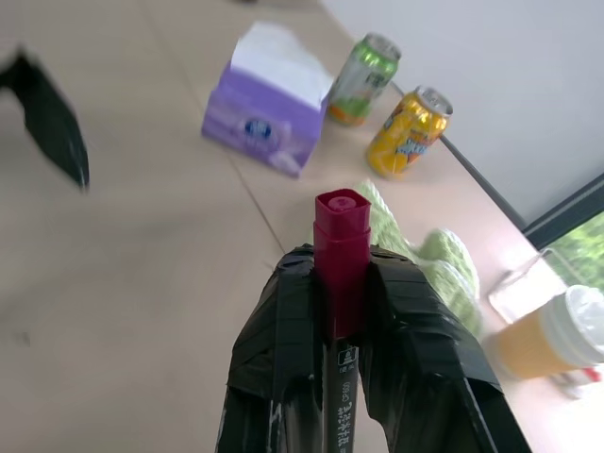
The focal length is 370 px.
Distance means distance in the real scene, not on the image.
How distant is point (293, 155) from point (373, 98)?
15.0 centimetres

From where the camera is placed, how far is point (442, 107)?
40.3 cm

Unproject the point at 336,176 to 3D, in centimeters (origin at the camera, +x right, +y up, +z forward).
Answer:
(4.4, 5.6, 42.1)

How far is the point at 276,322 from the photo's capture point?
0.07 meters

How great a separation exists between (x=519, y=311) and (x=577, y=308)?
77mm

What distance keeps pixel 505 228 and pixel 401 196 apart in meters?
0.17

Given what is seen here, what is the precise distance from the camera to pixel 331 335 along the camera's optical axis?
0.08 metres

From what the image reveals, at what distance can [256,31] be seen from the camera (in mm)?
415

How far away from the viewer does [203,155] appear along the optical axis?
368 millimetres

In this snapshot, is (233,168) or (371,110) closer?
(233,168)

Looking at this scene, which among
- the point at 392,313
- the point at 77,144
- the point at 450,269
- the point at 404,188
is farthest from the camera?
the point at 404,188

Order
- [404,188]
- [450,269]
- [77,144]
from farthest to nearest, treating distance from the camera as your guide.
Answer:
[404,188], [450,269], [77,144]

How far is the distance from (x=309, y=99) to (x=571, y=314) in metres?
0.31

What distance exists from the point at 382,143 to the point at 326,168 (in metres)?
0.07

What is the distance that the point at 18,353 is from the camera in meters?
0.22

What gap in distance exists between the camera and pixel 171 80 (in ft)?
1.34

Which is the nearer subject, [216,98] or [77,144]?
[77,144]

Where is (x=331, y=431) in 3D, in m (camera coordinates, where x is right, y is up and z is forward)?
(0.009, -0.053, 0.095)

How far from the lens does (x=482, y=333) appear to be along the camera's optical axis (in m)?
0.35

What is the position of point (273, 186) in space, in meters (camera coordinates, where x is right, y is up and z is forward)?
(-0.024, 0.041, 0.380)

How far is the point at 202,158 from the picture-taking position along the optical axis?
1.199ft

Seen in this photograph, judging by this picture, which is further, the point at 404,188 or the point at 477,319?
the point at 404,188

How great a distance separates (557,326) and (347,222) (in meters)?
0.33
